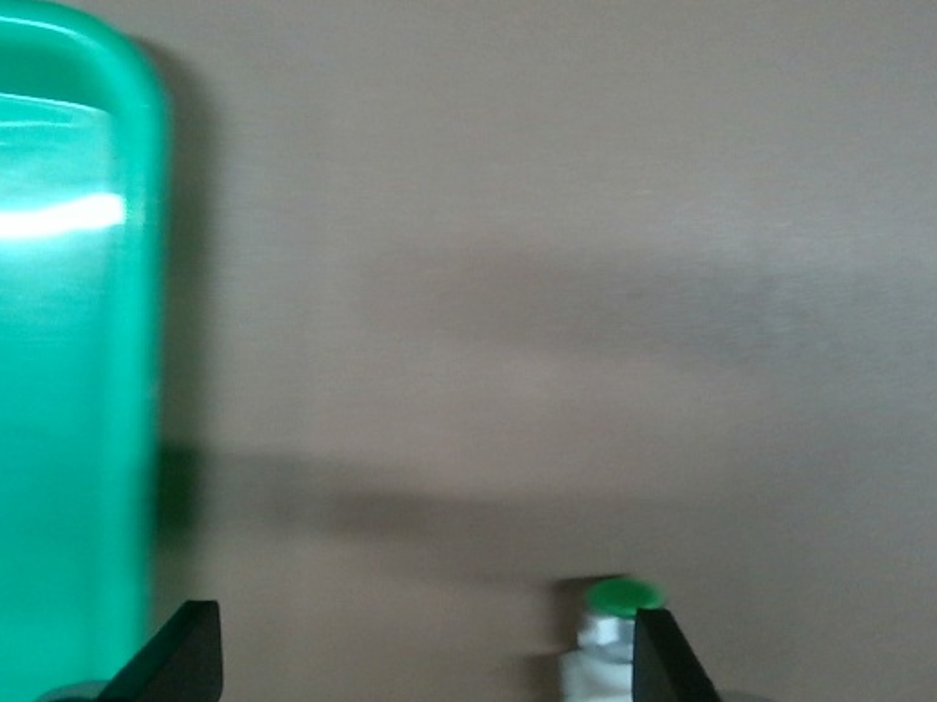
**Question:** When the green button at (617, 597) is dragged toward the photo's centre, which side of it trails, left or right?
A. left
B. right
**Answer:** B

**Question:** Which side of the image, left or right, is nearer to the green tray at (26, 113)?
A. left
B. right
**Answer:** A

